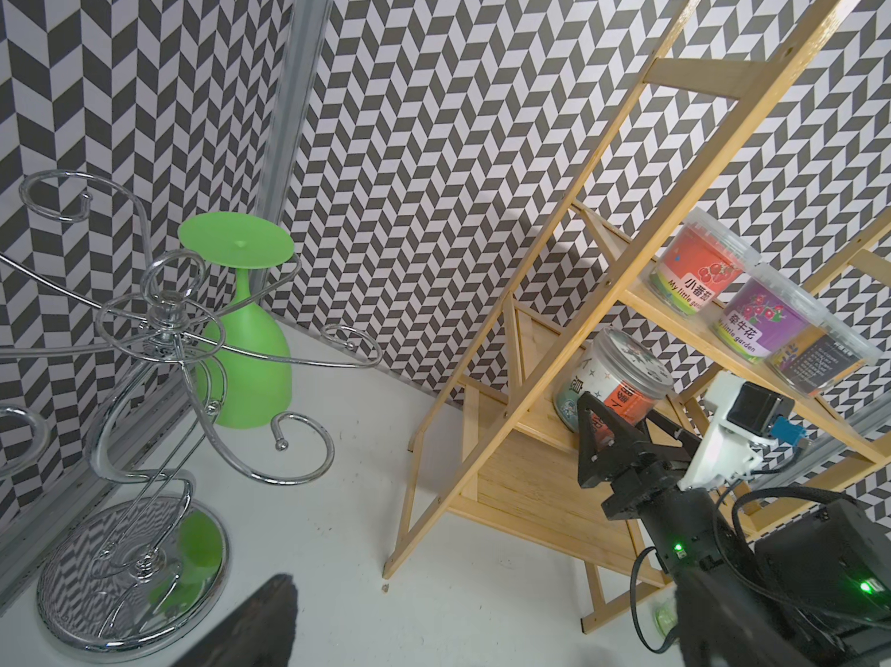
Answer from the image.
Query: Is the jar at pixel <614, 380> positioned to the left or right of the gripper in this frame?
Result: The answer is right.
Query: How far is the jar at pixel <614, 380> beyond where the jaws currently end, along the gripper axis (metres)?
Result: 0.245 m ahead.
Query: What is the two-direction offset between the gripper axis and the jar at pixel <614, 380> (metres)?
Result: It's 0.132 m to the right and 0.084 m down.
